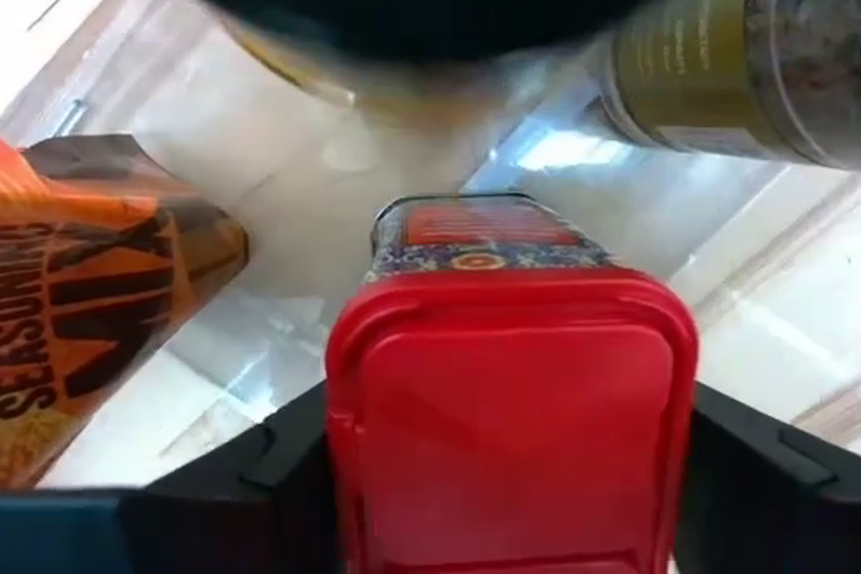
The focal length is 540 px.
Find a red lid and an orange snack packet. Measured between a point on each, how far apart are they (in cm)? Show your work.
Red lid: pixel (512, 373), depth ≈ 6.7 cm
Orange snack packet: pixel (83, 251), depth ≈ 8.2 cm
Gap in the image plane ≈ 6.6 cm
Depth gap = 8.2 − 6.7 = 1.5 cm
Distance = √(gap in the image plane² + depth gap²) = √(6.6² + 1.5²) = 6.8 cm
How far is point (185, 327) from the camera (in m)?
0.149
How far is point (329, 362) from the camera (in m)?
0.067
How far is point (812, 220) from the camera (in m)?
0.154
